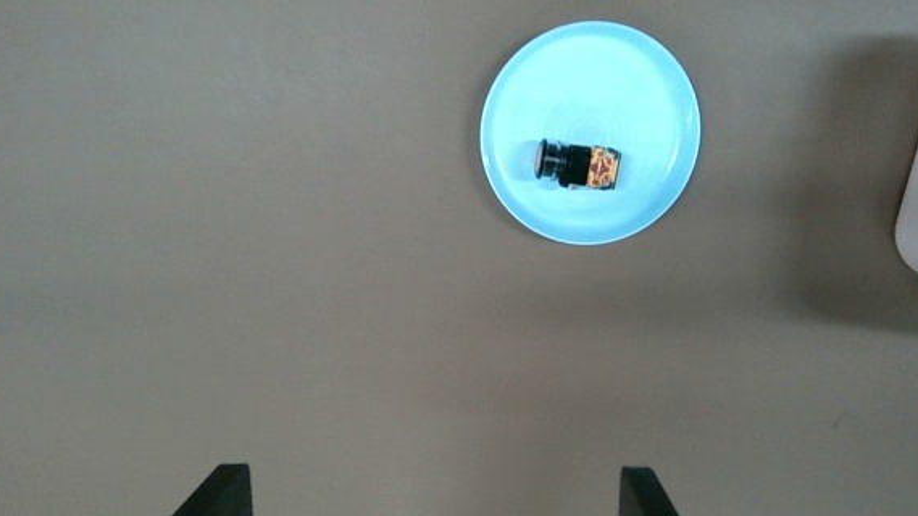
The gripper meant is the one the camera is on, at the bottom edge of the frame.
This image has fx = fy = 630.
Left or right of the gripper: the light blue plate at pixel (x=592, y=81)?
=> Right.
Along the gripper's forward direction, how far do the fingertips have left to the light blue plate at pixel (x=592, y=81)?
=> 0.387 m.
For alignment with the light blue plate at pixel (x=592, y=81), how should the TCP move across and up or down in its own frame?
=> Right by 0.111 m, up by 0.186 m.
